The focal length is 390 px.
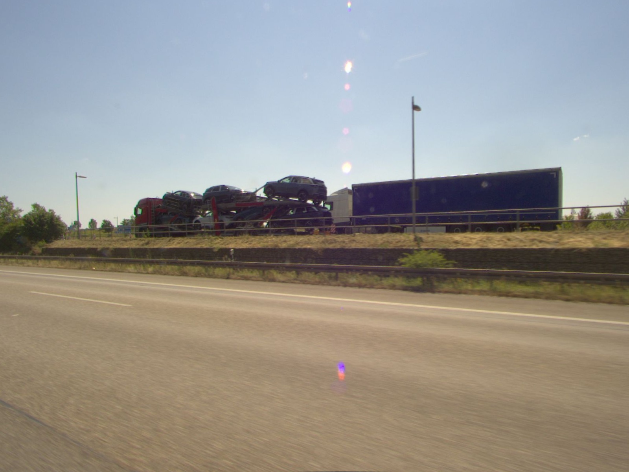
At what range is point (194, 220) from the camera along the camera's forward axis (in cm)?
3201

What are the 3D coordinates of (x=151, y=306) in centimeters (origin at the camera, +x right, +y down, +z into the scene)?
(-417, 173, 1015)

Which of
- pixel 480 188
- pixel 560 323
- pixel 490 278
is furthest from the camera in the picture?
pixel 480 188

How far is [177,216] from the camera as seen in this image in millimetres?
32710

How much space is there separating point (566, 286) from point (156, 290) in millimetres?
13231

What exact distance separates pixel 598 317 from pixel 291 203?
64.7 feet

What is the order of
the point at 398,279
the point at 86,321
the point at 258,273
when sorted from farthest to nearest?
the point at 258,273, the point at 398,279, the point at 86,321

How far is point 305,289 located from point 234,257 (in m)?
6.13

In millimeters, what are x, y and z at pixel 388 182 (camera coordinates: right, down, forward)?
(5290, -3650, 27150)

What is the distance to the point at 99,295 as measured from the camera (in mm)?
12500

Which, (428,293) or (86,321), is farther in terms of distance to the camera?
(428,293)

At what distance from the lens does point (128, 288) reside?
47.4 feet

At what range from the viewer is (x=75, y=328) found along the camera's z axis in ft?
24.5

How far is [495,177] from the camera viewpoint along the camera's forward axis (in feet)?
75.4

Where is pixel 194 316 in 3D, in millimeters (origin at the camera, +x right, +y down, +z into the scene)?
(-2615, 1705, 8647)

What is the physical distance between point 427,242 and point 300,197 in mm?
11139

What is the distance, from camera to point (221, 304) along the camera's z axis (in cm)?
1044

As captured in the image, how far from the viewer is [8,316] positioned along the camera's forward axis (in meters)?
8.86

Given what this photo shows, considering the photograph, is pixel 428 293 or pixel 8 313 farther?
pixel 428 293

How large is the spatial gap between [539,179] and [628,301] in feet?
45.4

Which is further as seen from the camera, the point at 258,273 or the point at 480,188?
the point at 480,188

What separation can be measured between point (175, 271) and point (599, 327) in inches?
742

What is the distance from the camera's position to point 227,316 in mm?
8715
